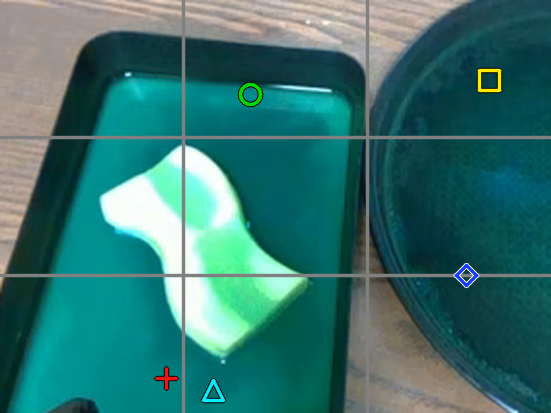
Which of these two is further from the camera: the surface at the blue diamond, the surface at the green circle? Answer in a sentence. Between the surface at the green circle and the surface at the blue diamond, the one that lies farther from the camera is the surface at the green circle.
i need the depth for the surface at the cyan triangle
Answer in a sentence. In camera coordinates, the surface at the cyan triangle has a depth of 36.7 cm.
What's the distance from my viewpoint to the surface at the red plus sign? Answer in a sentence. In camera coordinates, the surface at the red plus sign has a depth of 37.2 cm.
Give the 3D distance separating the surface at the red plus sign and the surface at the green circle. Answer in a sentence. distance from the surface at the red plus sign to the surface at the green circle is roughly 20.3 cm
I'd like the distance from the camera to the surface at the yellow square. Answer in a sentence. The surface at the yellow square is at a depth of 44.8 cm.
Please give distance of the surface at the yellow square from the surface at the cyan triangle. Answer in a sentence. The surface at the yellow square and the surface at the cyan triangle are 28.6 cm apart.
